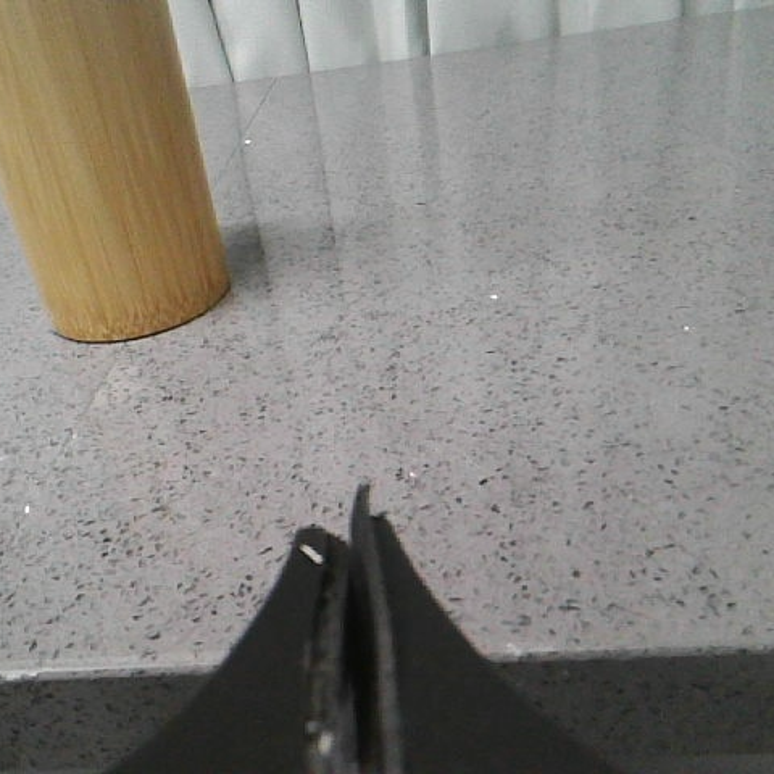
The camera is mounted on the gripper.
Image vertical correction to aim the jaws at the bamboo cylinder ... up
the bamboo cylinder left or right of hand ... left
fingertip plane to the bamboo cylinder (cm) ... 19.7
